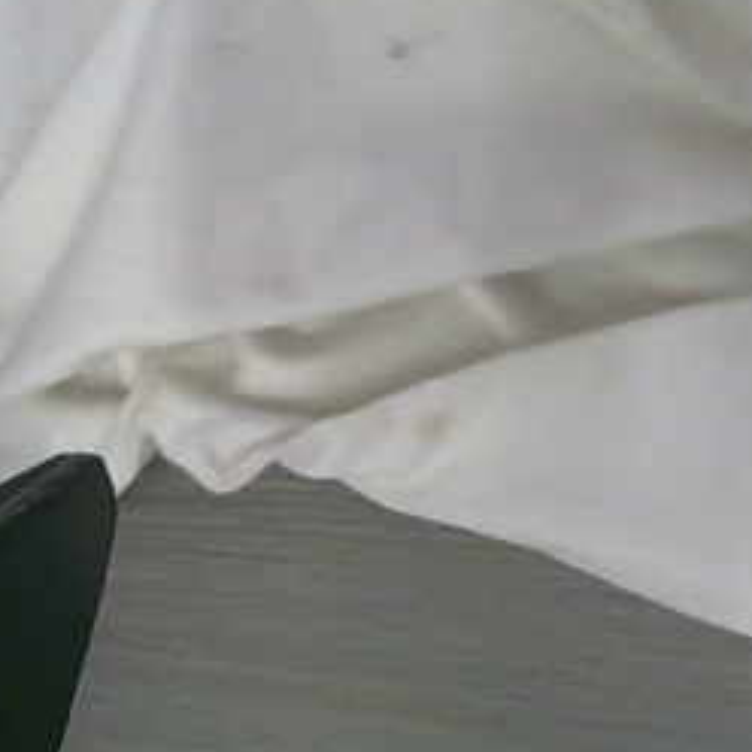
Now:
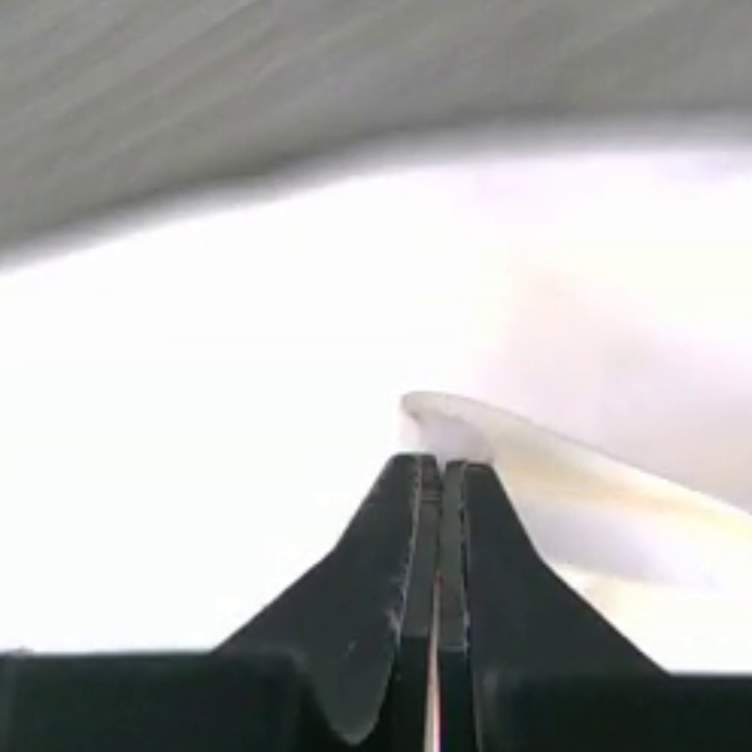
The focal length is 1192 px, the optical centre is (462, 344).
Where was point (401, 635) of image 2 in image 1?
on the gripper
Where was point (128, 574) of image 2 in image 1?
[707, 395]
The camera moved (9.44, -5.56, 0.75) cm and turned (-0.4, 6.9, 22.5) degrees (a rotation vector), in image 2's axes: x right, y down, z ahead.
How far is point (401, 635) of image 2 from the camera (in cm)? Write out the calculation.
Same point in image 1: it moves with the camera, so can't triangulate
Depth by eye ≈ 8.7 cm
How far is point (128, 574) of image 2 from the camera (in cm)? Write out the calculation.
Same point in image 1: (707, 395)
Lens distortion: small
With the camera's turn undone = (707, 395) rotated by (0.4, -6.9, -22.5) degrees = (563, 318)
Shift in x = 563 - 128 = 435 px
Pixels from centre = 563 - 462 = 101 px
Depth = (focal length · move right - pixels from centre · move ahead) / shift = (1192 · 9.44 - 101 · 0.75) / 435 = (11252.48 - 75.75) / 435 = 11176.73 / 435 = 25.7 cm
